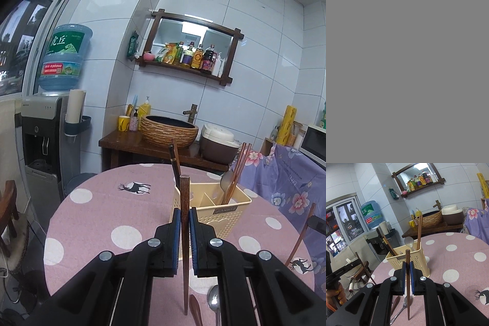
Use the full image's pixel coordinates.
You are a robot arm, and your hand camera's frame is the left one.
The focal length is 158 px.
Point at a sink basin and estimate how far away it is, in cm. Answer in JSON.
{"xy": [169, 130], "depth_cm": 84.5}
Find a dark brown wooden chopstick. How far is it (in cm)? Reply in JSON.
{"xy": [184, 195], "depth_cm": 11.4}
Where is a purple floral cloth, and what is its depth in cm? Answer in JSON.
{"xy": [313, 184], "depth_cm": 71.9}
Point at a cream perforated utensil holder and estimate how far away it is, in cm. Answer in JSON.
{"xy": [225, 215], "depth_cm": 27.0}
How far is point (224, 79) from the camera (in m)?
1.049
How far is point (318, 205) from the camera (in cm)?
63.5
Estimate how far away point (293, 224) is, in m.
0.760
